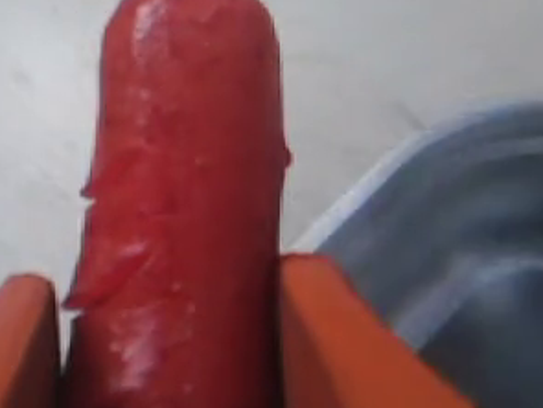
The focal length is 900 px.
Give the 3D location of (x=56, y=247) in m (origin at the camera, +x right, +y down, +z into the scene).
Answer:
(-0.063, 0.013, 0.266)

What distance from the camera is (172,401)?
0.339ft

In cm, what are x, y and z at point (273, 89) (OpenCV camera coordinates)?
(0.0, -1.5, 12.0)

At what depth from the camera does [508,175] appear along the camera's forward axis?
0.682 ft

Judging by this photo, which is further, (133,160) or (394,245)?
(394,245)

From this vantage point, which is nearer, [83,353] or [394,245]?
[83,353]

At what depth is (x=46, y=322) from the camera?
10.5cm

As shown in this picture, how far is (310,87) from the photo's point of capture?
0.271 m

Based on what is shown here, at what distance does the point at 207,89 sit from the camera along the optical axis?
0.112 m

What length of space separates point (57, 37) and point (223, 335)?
0.713 ft

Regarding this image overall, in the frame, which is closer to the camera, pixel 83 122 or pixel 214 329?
pixel 214 329

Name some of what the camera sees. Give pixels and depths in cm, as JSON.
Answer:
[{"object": "sausage", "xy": [173, 166], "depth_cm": 10.9}]

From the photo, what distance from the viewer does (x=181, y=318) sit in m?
0.104

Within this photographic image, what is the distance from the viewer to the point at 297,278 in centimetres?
11.0

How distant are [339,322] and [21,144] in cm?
20.4

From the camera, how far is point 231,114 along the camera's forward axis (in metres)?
0.113
